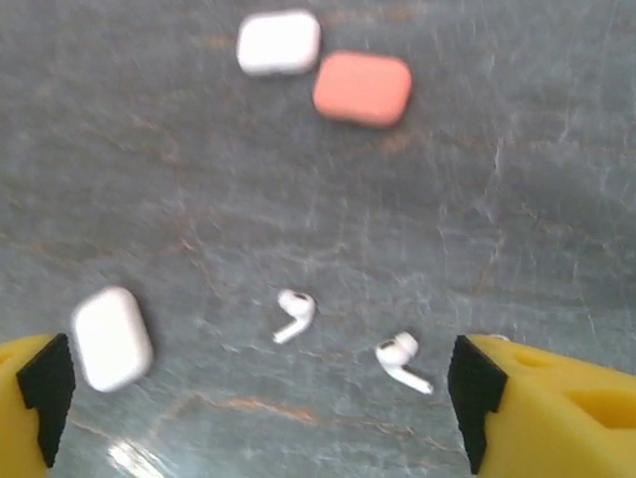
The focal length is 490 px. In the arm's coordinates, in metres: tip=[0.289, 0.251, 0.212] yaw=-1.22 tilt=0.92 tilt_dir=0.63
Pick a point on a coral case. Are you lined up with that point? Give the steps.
Coral case: pixel (362, 88)
Where the gripper would land if lowered straight down: (380, 379)
Offset right in the picture ~ 0.008 m (measured in the arm's xy plane; from this camera angle, the point appears left of the landing spot)
Offset up in the picture ~ 0.167 m
Picture right, in the arm's axes = (cos(yaw), sin(yaw)) = (cos(-1.22), sin(-1.22)) = (0.344, -0.939)
Picture up, in the arm's axes = (-sin(yaw), cos(yaw)) = (0.939, 0.344)
Move = offset right * picture right + offset up * picture up = 0.008 * (0.344, -0.939) + 0.167 * (0.939, 0.344) = (0.160, 0.050) m
New position = tip + move = (0.289, 0.251) + (0.160, 0.050) = (0.449, 0.301) m
Distance to move = sqrt(0.160**2 + 0.050**2) = 0.168 m
Lined up (within 0.02 m)? 0.168 >= 0.02, so no
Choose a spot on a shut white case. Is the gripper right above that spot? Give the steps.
Shut white case: pixel (113, 339)
Where the gripper would land if lowered straight down: (380, 379)
Offset right in the picture ~ -0.157 m
Offset up in the picture ~ 0.022 m
Picture right, in the arm's axes = (cos(yaw), sin(yaw)) = (cos(-1.22), sin(-1.22)) = (0.344, -0.939)
Picture up, in the arm's axes = (-sin(yaw), cos(yaw)) = (0.939, 0.344)
Move = offset right * picture right + offset up * picture up = -0.157 * (0.344, -0.939) + 0.022 * (0.939, 0.344) = (-0.033, 0.155) m
New position = tip + move = (0.289, 0.251) + (-0.033, 0.155) = (0.256, 0.406) m
Distance to move = sqrt((-0.033)**2 + 0.155**2) = 0.158 m
Lined up (within 0.02 m)? 0.158 >= 0.02, so no
